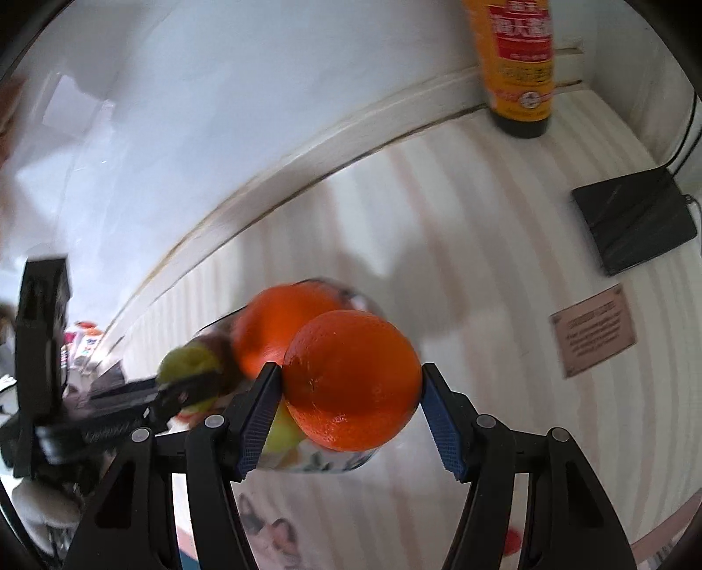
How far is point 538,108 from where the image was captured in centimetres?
13.6

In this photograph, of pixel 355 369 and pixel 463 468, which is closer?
pixel 463 468

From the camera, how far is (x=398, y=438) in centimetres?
18.7

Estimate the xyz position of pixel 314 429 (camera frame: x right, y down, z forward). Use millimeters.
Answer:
(-14, 52, 97)

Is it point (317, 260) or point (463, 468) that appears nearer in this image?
point (463, 468)

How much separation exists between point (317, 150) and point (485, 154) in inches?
6.07

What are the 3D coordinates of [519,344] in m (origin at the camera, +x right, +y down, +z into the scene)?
(0.119, 0.033, 0.161)

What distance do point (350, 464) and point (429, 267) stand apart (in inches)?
6.33

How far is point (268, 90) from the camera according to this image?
0.16m

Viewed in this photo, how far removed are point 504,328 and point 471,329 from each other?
2.5 centimetres

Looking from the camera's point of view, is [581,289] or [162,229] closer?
[581,289]

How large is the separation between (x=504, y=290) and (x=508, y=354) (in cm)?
4.5

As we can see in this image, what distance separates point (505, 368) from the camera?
163 millimetres

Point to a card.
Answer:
(592,336)

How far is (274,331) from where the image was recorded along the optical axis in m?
0.16

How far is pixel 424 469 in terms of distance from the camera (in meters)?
0.17

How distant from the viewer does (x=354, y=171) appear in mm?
248

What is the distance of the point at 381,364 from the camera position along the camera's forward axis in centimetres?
9.0
